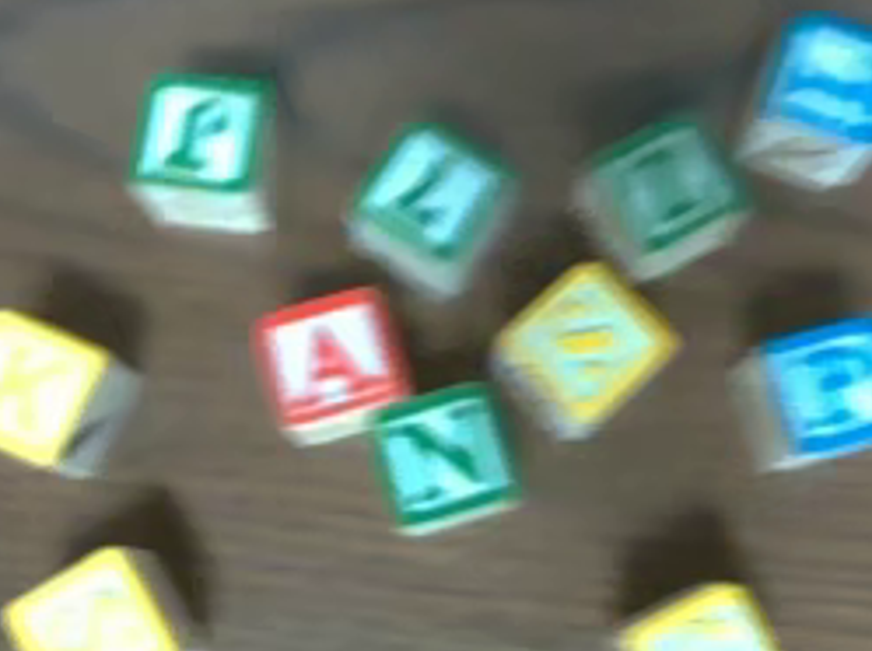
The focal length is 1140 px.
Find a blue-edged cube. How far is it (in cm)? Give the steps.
Position in the image: (838, 68)
Endpoints: (799, 182), (858, 25)
Size in pixels = √((858 - 799)² + (182 - 25)²) = 168 px
Physical size ≈ 4.3 cm
Distance = focal length × physical size / size in pixels = 1140 × 4.3 / 168 = 29.2 cm
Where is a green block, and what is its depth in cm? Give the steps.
Position in the image: (443, 439)
Endpoints: (426, 398), (463, 522)
Size in pixels = √((463 - 426)² + (522 - 398)²) = 129 px
Physical size ≈ 3.1 cm
Distance = focal length × physical size / size in pixels = 1140 × 3.1 / 129 = 27.4 cm
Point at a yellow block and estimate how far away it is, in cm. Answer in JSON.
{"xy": [22, 386], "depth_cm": 27.1}
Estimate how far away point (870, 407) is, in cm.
28.0
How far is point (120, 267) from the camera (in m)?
0.309
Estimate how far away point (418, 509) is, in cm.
27.1
